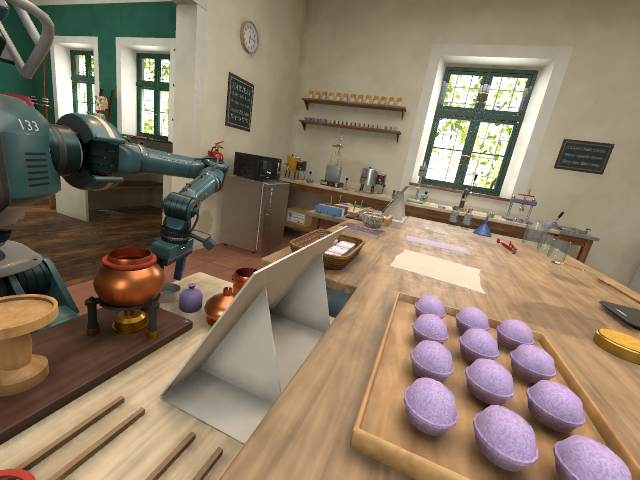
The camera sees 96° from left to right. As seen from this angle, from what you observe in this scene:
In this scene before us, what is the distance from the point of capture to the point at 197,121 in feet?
9.227

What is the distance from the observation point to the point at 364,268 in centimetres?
95.5

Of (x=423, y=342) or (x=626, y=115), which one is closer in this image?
(x=423, y=342)

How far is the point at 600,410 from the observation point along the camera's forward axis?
432mm

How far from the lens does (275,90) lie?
393.5cm

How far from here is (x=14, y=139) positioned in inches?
20.43

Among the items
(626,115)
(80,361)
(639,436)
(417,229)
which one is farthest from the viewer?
(626,115)

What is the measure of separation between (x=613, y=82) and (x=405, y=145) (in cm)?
223.4

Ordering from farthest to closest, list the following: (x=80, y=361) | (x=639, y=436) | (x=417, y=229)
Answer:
(x=417, y=229), (x=80, y=361), (x=639, y=436)

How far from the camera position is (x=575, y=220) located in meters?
3.508

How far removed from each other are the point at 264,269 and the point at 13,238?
3722 mm

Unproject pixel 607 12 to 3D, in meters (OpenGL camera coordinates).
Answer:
(3.062, 2.423, -3.082)

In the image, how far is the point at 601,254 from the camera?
347.8cm

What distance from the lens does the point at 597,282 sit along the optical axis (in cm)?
117.9

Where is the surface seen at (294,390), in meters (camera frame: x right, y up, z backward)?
(-0.033, -0.195, -0.375)

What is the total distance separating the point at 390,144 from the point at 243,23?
7.509 ft

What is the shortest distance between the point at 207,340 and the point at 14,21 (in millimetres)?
9647

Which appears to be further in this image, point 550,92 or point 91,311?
point 550,92

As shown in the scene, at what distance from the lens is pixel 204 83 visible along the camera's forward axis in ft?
9.211

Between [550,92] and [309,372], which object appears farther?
[550,92]

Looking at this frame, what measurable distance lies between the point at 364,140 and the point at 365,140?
0.015 m

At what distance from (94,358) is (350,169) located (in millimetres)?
4162

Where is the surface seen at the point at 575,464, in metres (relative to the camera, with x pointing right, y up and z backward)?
(0.251, -0.221, -0.285)
